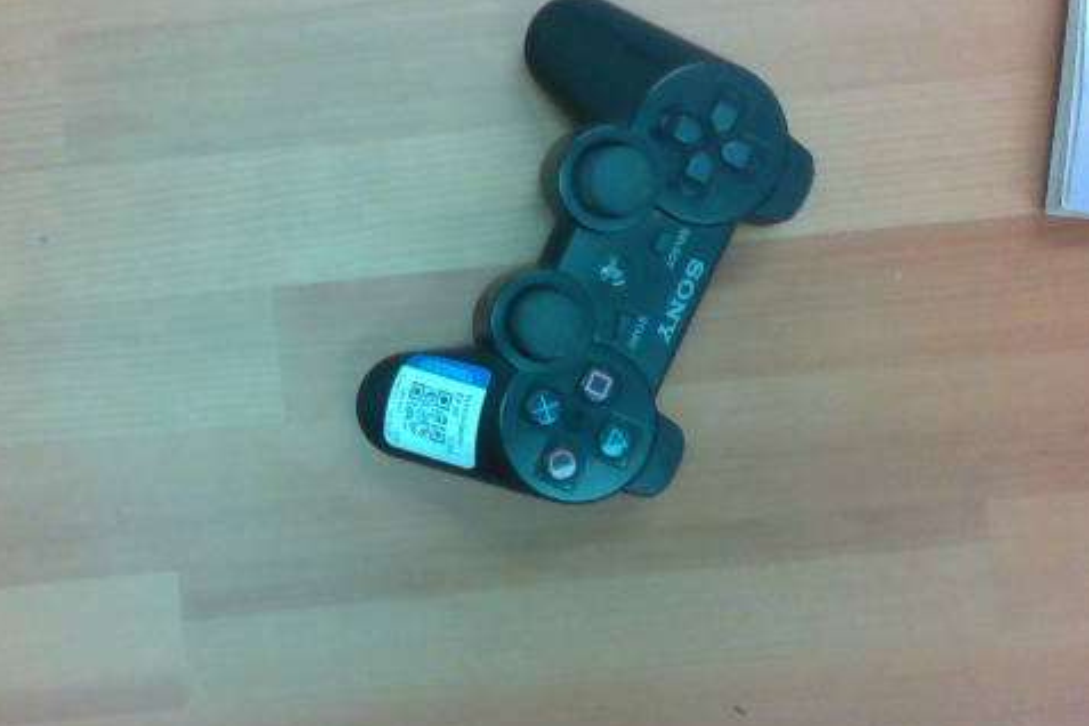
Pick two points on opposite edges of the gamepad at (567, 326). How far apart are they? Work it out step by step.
Physical size ~ 12.2 cm
Edge pixels: (494, 483), (698, 46)
Size in pixels = sqrt((698 - 494)**2 + (483 - 46)**2) = 482 px
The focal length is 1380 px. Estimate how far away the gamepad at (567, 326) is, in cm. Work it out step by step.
Depth = focal length * physical size / size in pixels = 1380 * 12.2 / 482 = 34.9 cm
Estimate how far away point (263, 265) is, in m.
0.399
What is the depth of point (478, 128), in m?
0.399
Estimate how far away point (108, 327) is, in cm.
40.0
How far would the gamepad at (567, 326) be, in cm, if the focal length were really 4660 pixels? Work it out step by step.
Depth = focal length * physical size / size in pixels = 4660 * 12.2 / 482 = 118.0 cm
